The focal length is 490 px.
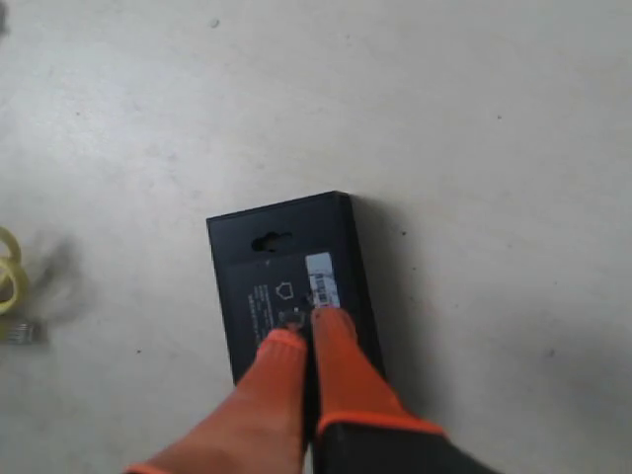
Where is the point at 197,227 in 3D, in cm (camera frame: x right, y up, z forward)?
(-5.1, -0.5, 21.1)

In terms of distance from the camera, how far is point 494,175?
0.18 meters

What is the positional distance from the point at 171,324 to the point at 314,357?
131mm

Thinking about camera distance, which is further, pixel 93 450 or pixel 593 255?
pixel 93 450

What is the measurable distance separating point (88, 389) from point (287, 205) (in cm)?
13.7

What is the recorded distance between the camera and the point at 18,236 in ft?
0.79

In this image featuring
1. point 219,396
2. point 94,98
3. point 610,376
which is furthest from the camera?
point 94,98

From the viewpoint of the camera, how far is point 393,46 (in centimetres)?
18.7

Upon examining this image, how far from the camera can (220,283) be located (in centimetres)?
18.1

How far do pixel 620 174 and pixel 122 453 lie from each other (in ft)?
0.76

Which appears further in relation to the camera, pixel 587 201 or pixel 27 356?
pixel 27 356

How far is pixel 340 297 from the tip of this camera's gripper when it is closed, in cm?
4.8

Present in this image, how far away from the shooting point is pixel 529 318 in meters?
0.17

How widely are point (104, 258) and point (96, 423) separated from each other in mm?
76

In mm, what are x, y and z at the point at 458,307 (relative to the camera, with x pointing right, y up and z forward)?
(53, -33, 179)

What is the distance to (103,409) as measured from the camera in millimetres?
224

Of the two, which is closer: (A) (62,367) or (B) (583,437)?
(B) (583,437)

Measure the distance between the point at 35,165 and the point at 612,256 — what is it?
0.814ft

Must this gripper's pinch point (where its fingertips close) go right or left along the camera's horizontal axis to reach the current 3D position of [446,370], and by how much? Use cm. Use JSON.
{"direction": "right", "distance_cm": 4.9}

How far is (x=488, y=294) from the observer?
0.18 meters

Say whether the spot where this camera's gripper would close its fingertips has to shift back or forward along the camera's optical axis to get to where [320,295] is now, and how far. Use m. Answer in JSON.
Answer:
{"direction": "forward", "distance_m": 0.049}

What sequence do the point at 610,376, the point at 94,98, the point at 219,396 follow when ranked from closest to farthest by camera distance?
the point at 610,376, the point at 219,396, the point at 94,98

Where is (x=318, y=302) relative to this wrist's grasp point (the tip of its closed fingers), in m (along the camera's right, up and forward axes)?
(0.002, 0.002, 0.050)

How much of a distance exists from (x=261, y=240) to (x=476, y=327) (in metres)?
0.08

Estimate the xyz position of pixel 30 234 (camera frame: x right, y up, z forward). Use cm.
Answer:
(-13.7, -0.9, 23.7)

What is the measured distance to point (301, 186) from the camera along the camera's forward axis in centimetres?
19.7

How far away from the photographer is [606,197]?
0.17m
